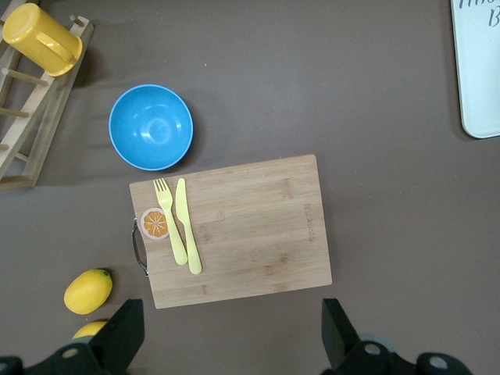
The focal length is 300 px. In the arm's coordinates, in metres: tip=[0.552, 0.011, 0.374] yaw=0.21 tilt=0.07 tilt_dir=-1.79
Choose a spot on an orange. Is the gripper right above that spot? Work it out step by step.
Orange: pixel (153, 220)
Spot straight below the gripper: (253, 194)
Gap right in the picture ~ -0.175 m
Gap up in the picture ~ -0.044 m
Picture right, in the arm's axes = (cos(yaw), sin(yaw)) = (cos(0.21), sin(0.21)) = (0.978, 0.208)
Picture up, in the arm's axes = (-sin(yaw), cos(yaw)) = (-0.208, 0.978)
Move = gap right * picture right + gap up * picture up = -0.175 * (0.978, 0.208) + (-0.044) * (-0.208, 0.978) = (-0.162, -0.079) m
Target = tip + move = (0.552, 0.011) + (-0.162, -0.079) = (0.390, -0.068) m
Length of the move = sqrt((-0.162)**2 + (-0.079)**2) = 0.180 m
Lined up (within 0.02 m)? 0.180 >= 0.02, so no
